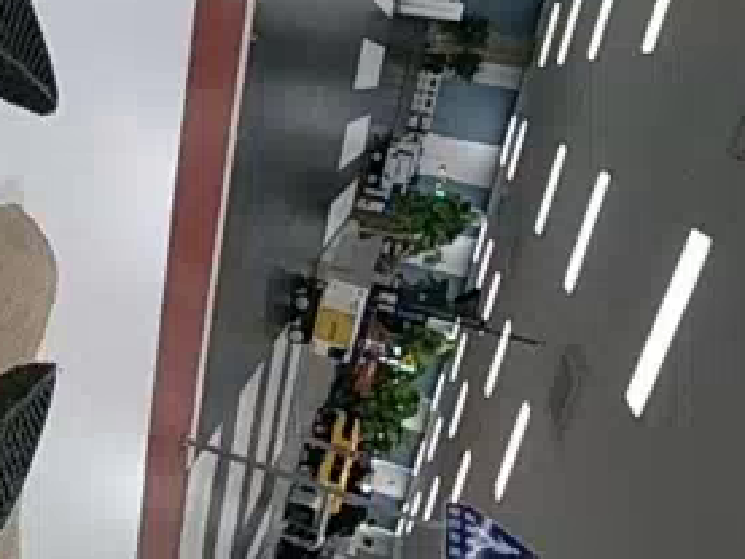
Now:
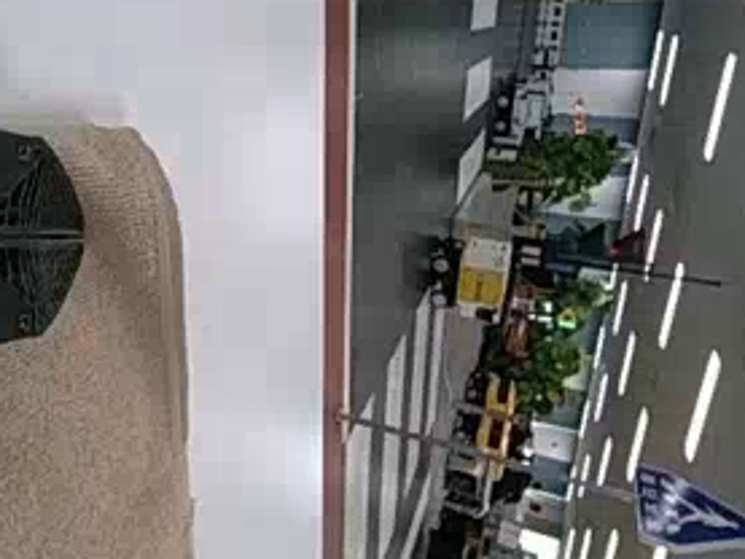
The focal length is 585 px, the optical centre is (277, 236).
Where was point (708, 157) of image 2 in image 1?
[538, 231]
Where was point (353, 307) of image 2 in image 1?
[212, 335]
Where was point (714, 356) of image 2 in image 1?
[524, 408]
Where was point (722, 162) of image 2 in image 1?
[549, 237]
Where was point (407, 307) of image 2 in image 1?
[265, 340]
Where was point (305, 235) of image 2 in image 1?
[148, 272]
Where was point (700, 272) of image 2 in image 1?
[523, 332]
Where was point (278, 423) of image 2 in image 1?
[107, 425]
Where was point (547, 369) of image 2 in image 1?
[389, 410]
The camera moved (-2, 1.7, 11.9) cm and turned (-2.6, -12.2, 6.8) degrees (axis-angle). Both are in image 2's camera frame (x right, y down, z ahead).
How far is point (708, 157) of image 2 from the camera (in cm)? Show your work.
Match in image 1: (538, 231)
Lens distortion: small
Corrected for the turn = (538, 231) rotated by (2.6, 12.2, -6.8) degrees = (702, 159)
Disparity in x = 702 - 708 = -6 px, too small to triangulate
Depth by eye ~ 728.5 cm
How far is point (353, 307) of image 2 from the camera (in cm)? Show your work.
Match in image 1: (212, 335)
Lens distortion: small
Corrected for the turn = (212, 335) rotated by (2.6, 12.2, -6.8) degrees = (347, 307)
Disparity in x = 347 - 353 = -6 px, too small to triangulate
Depth by eye ~ 362.2 cm
